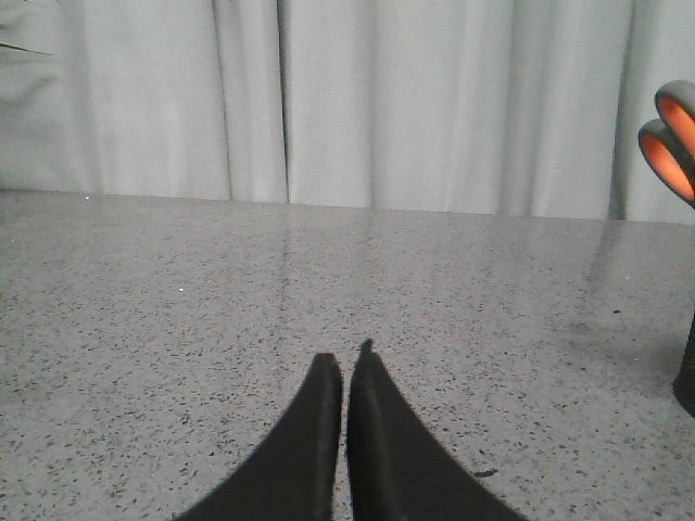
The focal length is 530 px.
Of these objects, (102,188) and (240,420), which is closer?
(240,420)

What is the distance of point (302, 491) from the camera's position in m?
0.066

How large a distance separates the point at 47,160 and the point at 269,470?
70.8 centimetres

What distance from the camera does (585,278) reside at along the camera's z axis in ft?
1.560

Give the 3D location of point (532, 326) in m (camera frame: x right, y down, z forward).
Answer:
(0.131, 0.062, 0.382)

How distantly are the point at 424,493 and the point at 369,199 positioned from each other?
0.616 meters

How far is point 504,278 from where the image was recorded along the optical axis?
18.29 inches

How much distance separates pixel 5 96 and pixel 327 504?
2.393ft

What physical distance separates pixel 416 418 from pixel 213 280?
1.209 feet

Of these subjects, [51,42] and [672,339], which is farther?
[51,42]

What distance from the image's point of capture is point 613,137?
65.0cm

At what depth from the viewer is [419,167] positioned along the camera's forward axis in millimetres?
668

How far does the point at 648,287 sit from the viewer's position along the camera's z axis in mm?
462

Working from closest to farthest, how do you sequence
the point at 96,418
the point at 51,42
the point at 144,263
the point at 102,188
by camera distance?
the point at 96,418
the point at 144,263
the point at 51,42
the point at 102,188

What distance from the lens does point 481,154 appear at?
645 mm

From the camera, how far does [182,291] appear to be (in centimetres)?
41.3

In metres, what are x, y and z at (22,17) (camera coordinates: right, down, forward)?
(-0.367, -0.249, 0.608)

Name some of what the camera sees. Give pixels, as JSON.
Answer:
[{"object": "bin", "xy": [686, 375]}]
